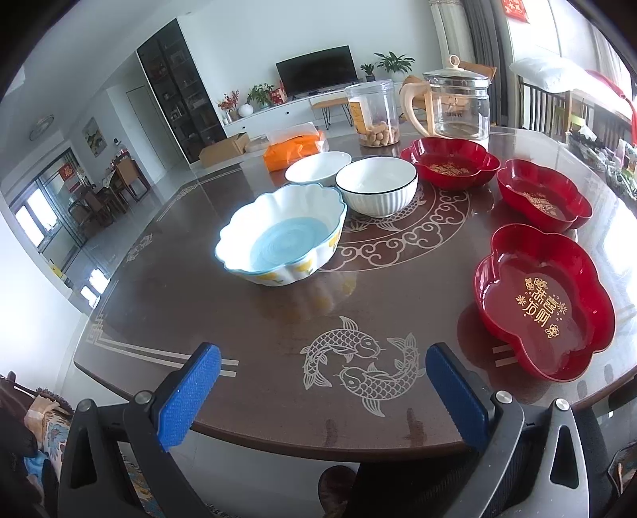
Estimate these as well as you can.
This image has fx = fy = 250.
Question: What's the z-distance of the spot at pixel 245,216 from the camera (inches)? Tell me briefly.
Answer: The depth of the spot at pixel 245,216 is 14 in.

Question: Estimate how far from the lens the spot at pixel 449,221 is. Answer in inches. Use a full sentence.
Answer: From where the picture was taken, the spot at pixel 449,221 is about 12 in away.

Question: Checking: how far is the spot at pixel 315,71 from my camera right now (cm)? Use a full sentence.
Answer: The spot at pixel 315,71 lies at roughly 209 cm from the camera.

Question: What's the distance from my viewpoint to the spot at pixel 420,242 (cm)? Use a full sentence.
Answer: The spot at pixel 420,242 has a depth from the camera of 28 cm.

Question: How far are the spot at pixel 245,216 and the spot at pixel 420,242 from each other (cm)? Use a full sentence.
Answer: Taking depth into account, the spot at pixel 245,216 and the spot at pixel 420,242 are 25 cm apart.

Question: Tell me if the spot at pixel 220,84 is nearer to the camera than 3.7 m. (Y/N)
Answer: Y

